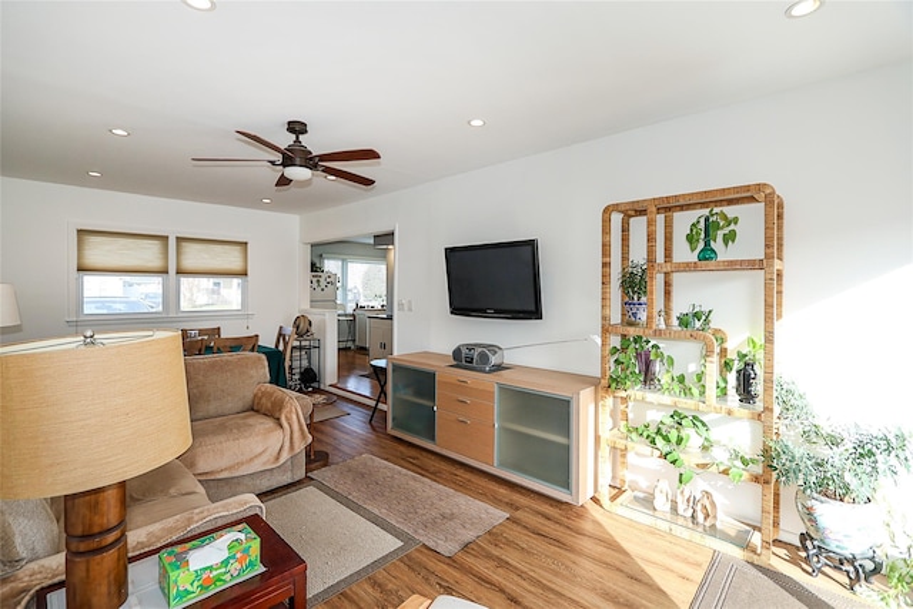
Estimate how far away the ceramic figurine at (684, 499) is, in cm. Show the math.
Endpoints: (688, 485), (686, 518)
True span: about 19.9 cm
Apparent span = sqrt((688 - 686)^2 + (518 - 485)^2) = 33 px
Focal length: about 440 px
Distance = focal length * true span / apparent span = 440 * 19.9 / 33 = 265.3 cm
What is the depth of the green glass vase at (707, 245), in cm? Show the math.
Endpoints: (707, 214), (707, 261)
True span: about 27.0 cm
Apparent span = 261 - 214 = 47 px
Distance = focal length * true span / apparent span = 440 * 27.0 / 47 = 252.8 cm
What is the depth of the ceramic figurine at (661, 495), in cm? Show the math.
Endpoints: (663, 479), (661, 512)
True span: about 20.9 cm
Apparent span = sqrt((663 - 661)^2 + (512 - 479)^2) = 33 px
Distance = focal length * true span / apparent span = 440 * 20.9 / 33 = 278.7 cm
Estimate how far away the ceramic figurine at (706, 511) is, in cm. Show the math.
Endpoints: (708, 490), (706, 527)
True span: about 21.6 cm
Apparent span = sqrt((708 - 706)^2 + (527 - 490)^2) = 37 px
Distance = focal length * true span / apparent span = 440 * 21.6 / 37 = 256.9 cm
